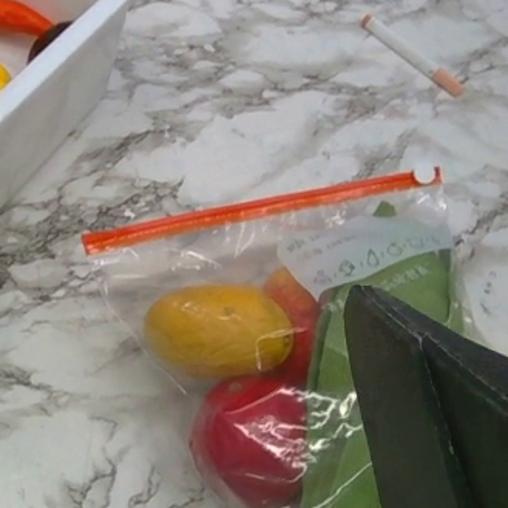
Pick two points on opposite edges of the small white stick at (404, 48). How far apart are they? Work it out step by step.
Real size: about 12.3 cm
Endpoints: (363, 17), (460, 91)
Size in the image = sqrt((460 - 363)^2 + (91 - 17)^2) = 122 px
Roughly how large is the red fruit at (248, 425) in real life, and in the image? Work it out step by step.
Real size: about 6.7 cm
Endpoints: (248, 377), (248, 504)
Size in the image = 504 - 377 = 127 px
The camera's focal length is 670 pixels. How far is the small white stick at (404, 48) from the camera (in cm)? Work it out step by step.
Distance from the camera = focal length * real size / size in the image = 670 * 12.3 / 122 = 67.5 cm
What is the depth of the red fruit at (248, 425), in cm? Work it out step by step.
Distance from the camera = focal length * real size / size in the image = 670 * 6.7 / 127 = 35.3 cm
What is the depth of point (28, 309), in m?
0.453
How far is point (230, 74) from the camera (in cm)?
61.2
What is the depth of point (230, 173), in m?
0.549
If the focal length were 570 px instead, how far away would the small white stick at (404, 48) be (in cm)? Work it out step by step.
Distance from the camera = focal length * real size / size in the image = 570 * 12.3 / 122 = 57.5 cm
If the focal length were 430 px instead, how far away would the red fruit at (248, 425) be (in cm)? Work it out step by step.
Distance from the camera = focal length * real size / size in the image = 430 * 6.7 / 127 = 22.7 cm
